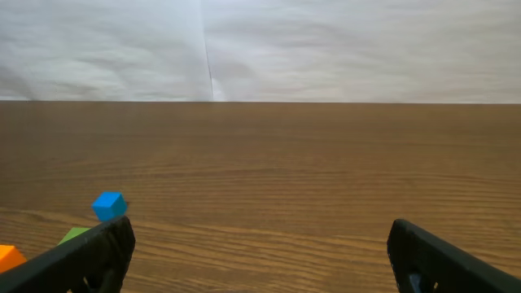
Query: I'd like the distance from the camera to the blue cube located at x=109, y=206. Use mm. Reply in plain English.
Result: From the look of it, the blue cube located at x=109, y=206 is 329 mm from the camera.
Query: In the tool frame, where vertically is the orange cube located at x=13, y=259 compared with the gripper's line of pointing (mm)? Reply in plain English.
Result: On the wrist cam picture, the orange cube located at x=13, y=259 is away from where the fingers aim, vertically, by 109 mm down.
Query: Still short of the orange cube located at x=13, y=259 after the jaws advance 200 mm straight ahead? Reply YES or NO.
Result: NO.
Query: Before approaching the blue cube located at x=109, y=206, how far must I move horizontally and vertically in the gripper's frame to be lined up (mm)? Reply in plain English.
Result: The alignment correction needed for the blue cube located at x=109, y=206 in the gripper frame is 190 mm left and 145 mm down.
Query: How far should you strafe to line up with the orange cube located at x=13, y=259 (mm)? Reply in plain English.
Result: Laterally, the orange cube located at x=13, y=259 lies away from the gripper tips by 203 mm left.
